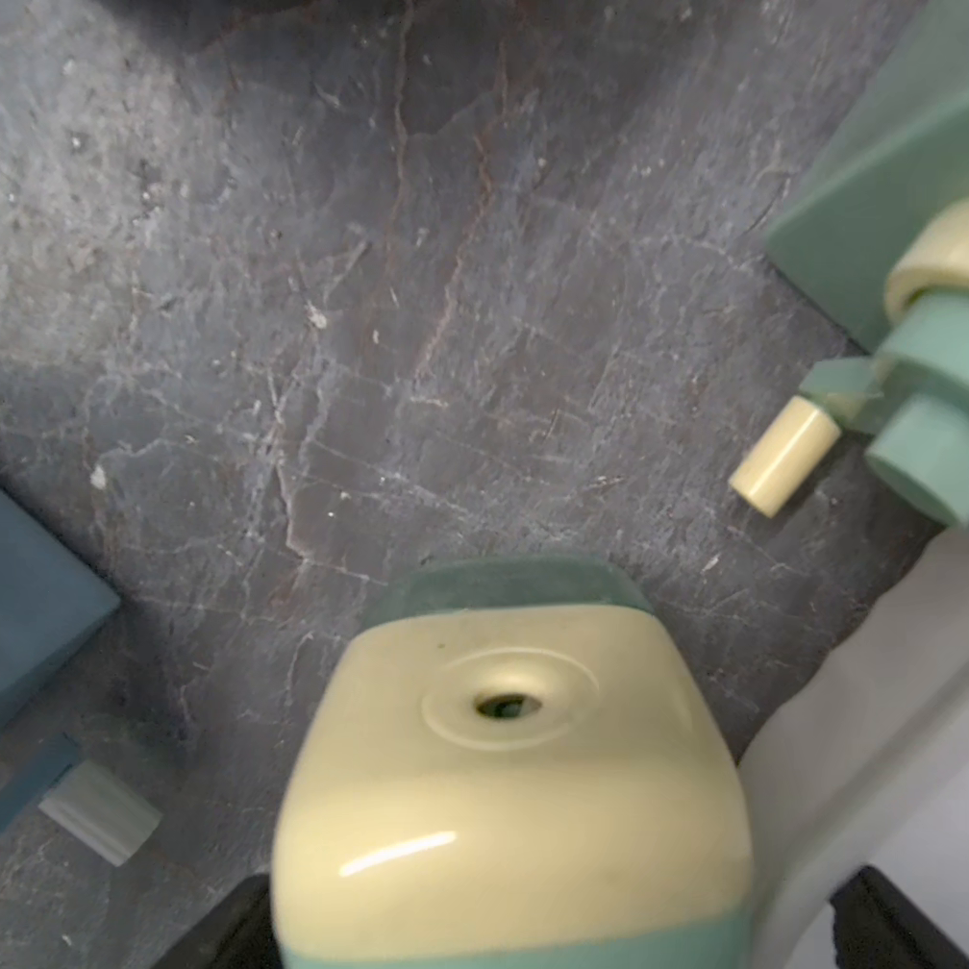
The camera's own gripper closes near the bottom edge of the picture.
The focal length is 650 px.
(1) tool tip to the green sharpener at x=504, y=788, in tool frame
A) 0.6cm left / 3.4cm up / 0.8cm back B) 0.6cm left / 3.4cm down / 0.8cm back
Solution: A
